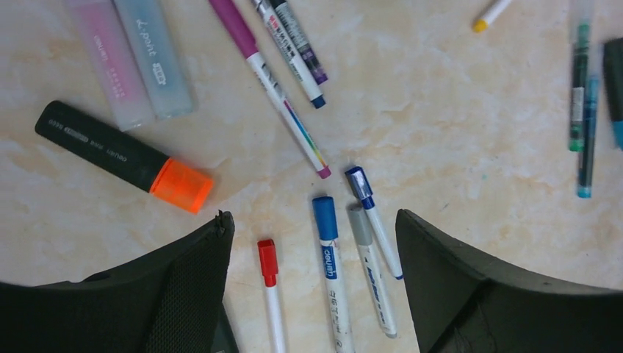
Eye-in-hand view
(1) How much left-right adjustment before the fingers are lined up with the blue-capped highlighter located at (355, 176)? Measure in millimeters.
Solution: 29 mm right, roughly.
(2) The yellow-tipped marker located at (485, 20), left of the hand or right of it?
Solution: Right, I think.
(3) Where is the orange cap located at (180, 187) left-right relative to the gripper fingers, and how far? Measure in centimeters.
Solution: It's 8.9 cm left.
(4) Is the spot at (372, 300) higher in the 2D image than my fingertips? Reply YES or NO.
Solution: NO.
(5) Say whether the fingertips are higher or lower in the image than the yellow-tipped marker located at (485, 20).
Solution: In the image, the fingertips appear lower than the yellow-tipped marker located at (485, 20).
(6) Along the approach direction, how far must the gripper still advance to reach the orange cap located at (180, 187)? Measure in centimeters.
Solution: Around 4.6 cm forward.
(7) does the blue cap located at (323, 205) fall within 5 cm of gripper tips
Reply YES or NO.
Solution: NO.
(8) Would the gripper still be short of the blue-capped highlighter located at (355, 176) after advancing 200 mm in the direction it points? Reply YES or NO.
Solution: NO.
